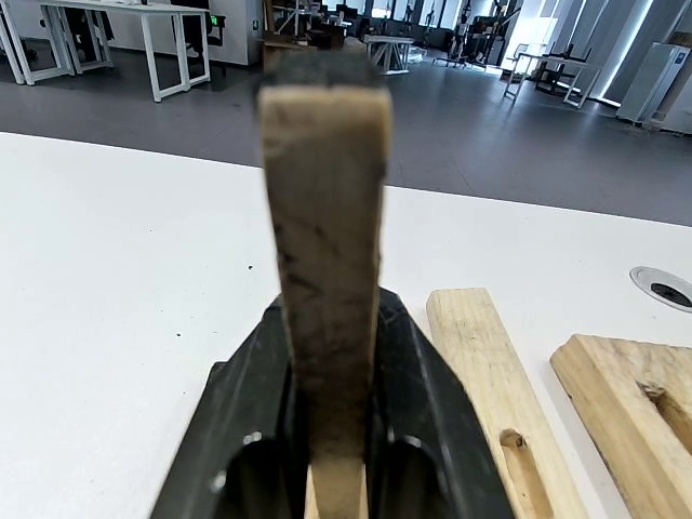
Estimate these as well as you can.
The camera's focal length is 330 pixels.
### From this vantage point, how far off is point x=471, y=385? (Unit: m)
0.145m

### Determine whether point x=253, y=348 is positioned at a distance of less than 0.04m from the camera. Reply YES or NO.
NO

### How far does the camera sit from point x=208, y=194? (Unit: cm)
29.1cm

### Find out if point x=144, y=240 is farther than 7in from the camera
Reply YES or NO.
YES

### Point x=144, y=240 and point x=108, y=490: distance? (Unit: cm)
16.3cm

